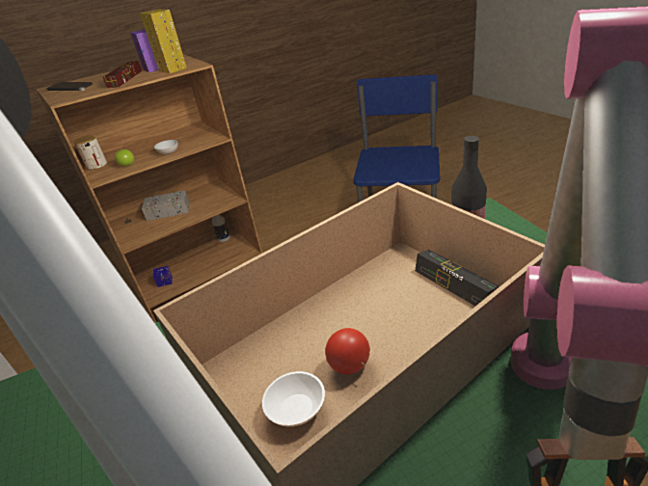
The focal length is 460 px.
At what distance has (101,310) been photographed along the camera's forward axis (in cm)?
19.7

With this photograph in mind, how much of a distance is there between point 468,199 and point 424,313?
0.262 m

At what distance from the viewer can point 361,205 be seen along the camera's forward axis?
104.0 centimetres

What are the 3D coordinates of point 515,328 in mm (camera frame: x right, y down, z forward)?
(361, 161, 852)

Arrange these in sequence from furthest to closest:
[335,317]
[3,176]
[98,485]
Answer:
[335,317]
[98,485]
[3,176]

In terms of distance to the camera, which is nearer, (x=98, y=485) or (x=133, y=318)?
(x=133, y=318)

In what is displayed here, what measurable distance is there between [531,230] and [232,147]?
1.243 metres

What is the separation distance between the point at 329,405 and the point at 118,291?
2.203ft

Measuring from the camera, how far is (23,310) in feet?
0.639

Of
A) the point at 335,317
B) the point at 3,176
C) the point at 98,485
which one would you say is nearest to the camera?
the point at 3,176

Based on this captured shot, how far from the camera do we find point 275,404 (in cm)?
82.2

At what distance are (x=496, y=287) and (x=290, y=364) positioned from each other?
0.440m

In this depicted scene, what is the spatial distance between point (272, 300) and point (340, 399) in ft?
0.874

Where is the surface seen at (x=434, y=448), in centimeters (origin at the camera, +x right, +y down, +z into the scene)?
(17.5, 32.5, 72.3)

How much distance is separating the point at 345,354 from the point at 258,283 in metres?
0.242

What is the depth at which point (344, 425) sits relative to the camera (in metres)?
0.607

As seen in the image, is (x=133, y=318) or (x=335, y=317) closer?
(x=133, y=318)

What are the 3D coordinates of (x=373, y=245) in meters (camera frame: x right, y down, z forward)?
(0.121, 0.006, 1.121)

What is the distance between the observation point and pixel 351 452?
64.6cm

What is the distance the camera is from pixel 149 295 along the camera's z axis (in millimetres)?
2087

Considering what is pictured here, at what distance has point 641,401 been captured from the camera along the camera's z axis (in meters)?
0.730

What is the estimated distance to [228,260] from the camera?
7.286 ft
